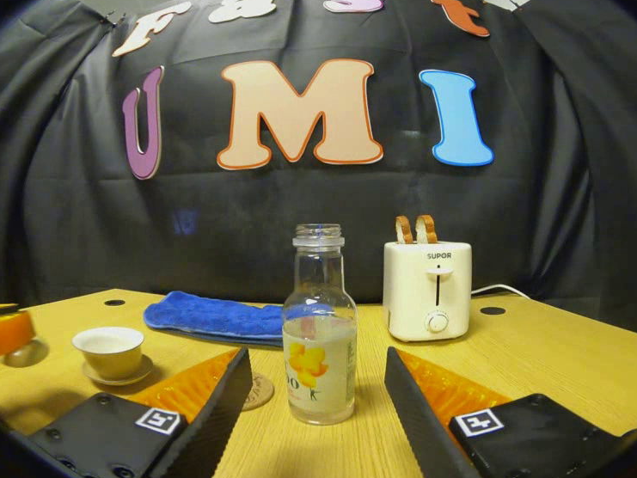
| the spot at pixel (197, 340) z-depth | 39.3 centimetres |
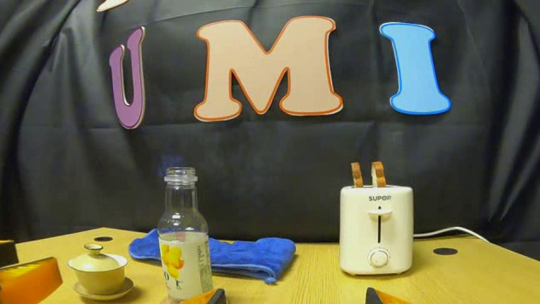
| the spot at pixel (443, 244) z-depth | 52.6 centimetres |
